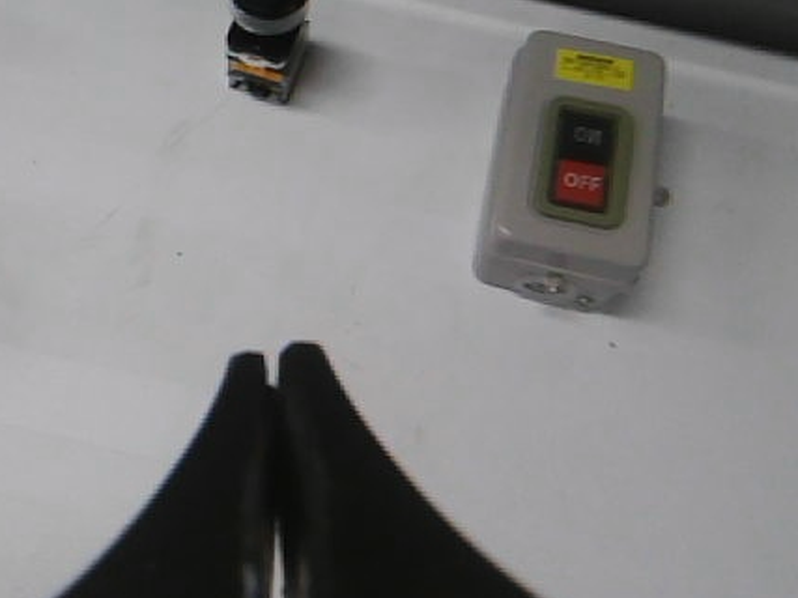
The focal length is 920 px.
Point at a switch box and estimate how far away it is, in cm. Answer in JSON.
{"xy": [570, 185], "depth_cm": 34.9}
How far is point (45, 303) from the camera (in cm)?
37.9
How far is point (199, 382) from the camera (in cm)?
36.6
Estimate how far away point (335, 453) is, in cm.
8.6
